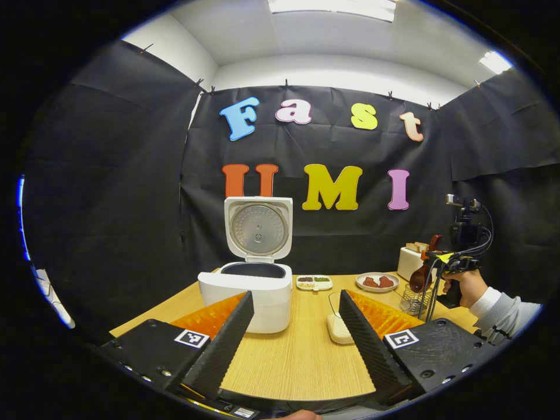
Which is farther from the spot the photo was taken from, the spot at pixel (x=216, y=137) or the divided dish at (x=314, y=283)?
the spot at pixel (x=216, y=137)
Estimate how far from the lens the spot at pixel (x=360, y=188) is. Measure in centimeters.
approx. 101.8 cm
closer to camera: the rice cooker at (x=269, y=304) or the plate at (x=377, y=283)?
the rice cooker
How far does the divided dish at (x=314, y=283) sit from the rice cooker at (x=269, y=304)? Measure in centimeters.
approx. 44.2 cm
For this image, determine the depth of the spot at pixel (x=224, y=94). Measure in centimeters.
approx. 107.2 cm
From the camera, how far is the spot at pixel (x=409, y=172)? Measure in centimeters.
approx. 96.9 cm
